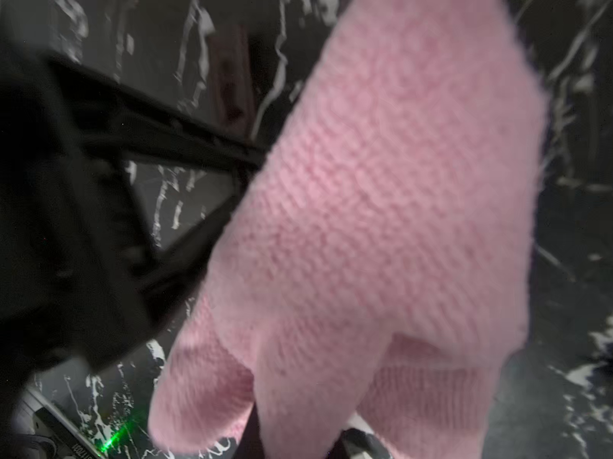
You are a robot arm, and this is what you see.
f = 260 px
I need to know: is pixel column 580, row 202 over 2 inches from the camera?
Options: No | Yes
Yes
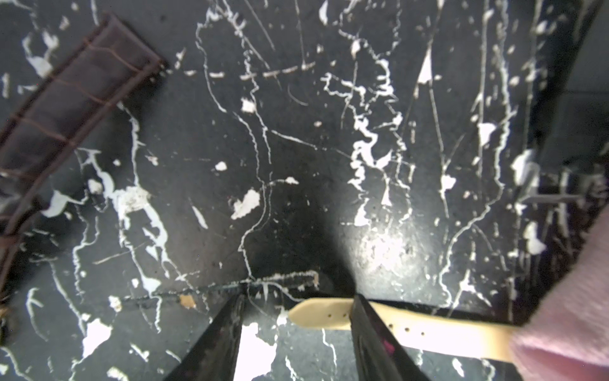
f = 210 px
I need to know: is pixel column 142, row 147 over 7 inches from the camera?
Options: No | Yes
No
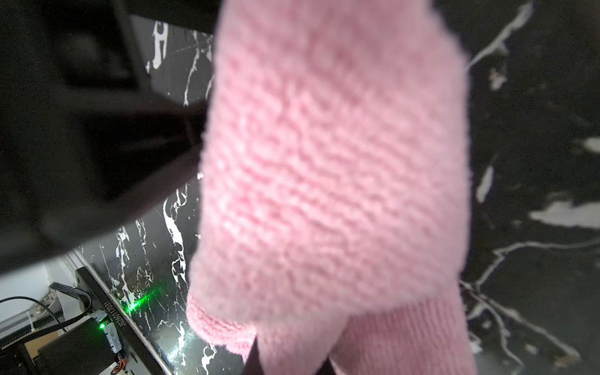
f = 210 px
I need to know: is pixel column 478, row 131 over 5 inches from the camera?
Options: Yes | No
No
